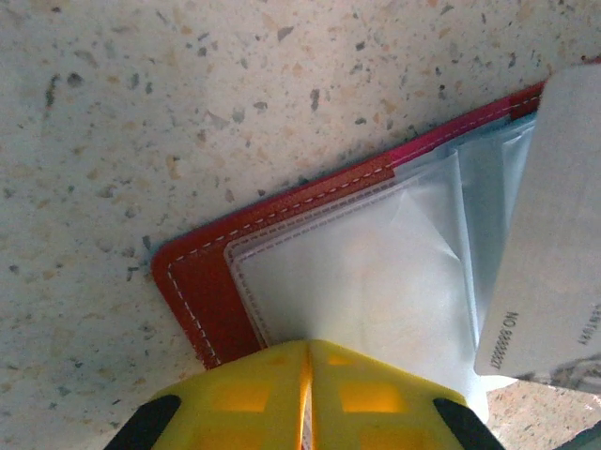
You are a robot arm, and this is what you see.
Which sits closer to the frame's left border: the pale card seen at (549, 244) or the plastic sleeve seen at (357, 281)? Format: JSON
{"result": "the plastic sleeve"}

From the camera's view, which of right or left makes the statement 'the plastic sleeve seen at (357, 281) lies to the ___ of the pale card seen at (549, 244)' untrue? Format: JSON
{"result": "right"}

